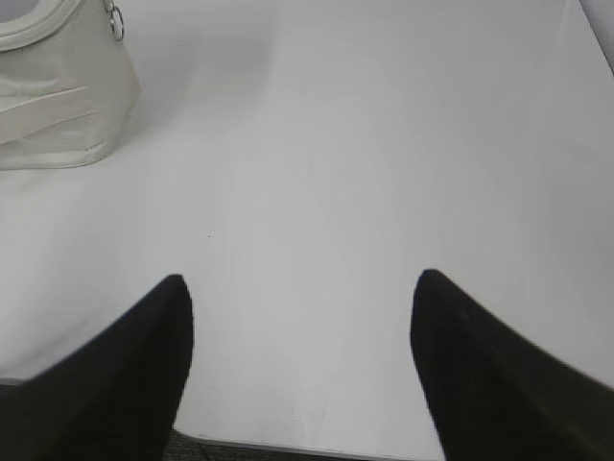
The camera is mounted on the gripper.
**Question:** Tell me if point (x=502, y=121) is nearer to the camera than 30 cm.
**Answer:** nope

**Question:** From where the camera stands, is the bag at pixel (x=58, y=86) or point (x=129, y=69) closer?
**Answer:** the bag at pixel (x=58, y=86)

**Question:** If you measured straight from point (x=502, y=121) to the bag at pixel (x=58, y=86) with a ruler, what would you get? [cm]
**Answer:** 41.0 cm

